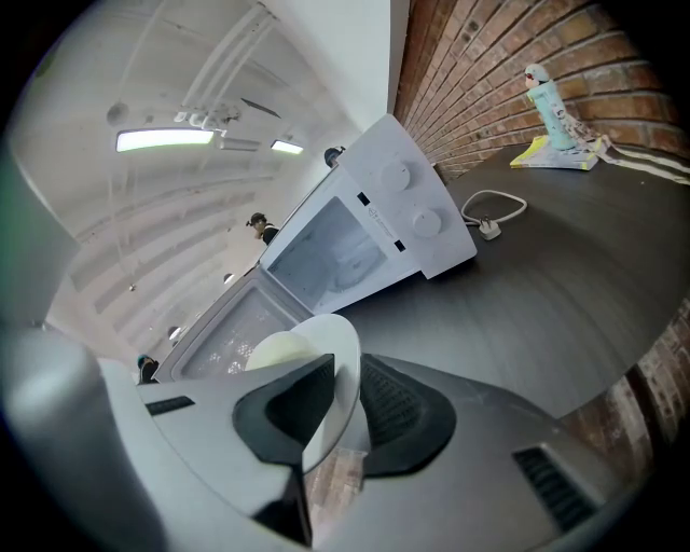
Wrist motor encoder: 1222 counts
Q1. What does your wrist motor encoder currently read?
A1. 1222 counts

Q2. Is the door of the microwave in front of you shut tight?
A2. No, it's open.

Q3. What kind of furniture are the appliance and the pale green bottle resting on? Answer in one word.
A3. Table

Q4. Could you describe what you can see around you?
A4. My gripper is holding a white, round, plate-like object near a white microwave on a dark surface. A power plug and a pale green bottle are also on the surface, with bricks behind them. In the background are people and a white ceiling with bright lights.

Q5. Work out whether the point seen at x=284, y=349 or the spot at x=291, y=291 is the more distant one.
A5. the spot at x=291, y=291

